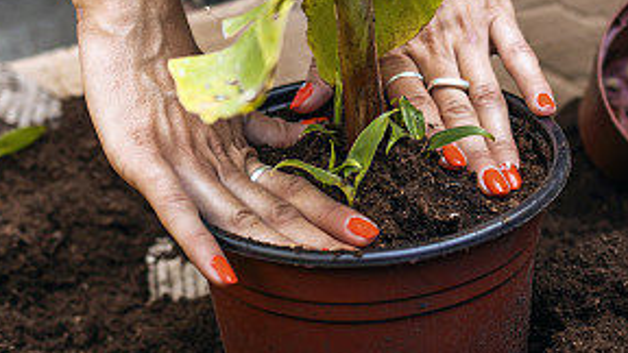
The photo places the plant in pot at x=347, y=31 at a depth of 87.2 centimetres.
The estimated depth of the small round pot at x=380, y=310 from the camera is 86.0 centimetres.
Physically, the plastic pot rim at x=419, y=249 is about 16.6 centimetres in length.
